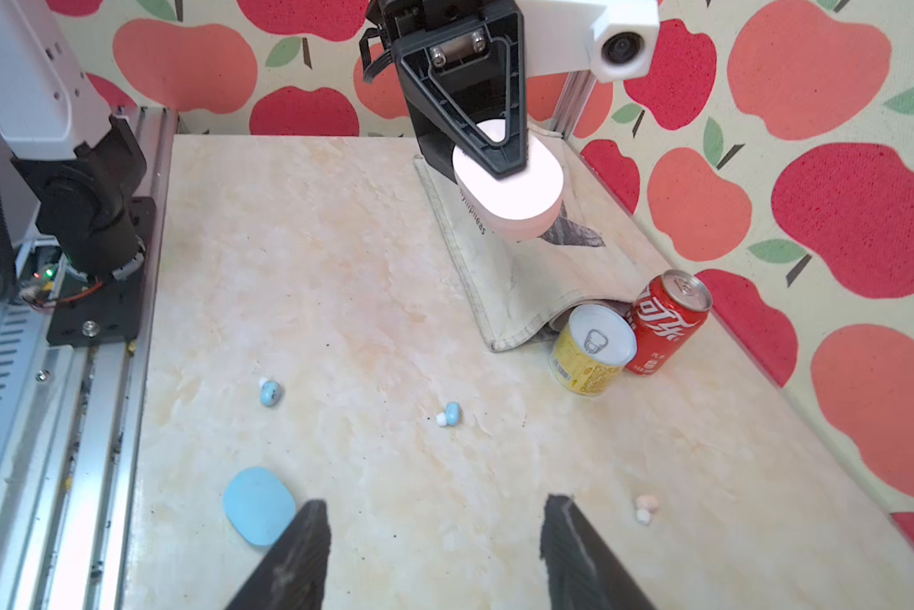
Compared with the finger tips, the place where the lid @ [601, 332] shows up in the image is higher.
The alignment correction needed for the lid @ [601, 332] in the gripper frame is 17.9cm right and 16.5cm down.
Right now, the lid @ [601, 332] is 40.9cm from the gripper tips.
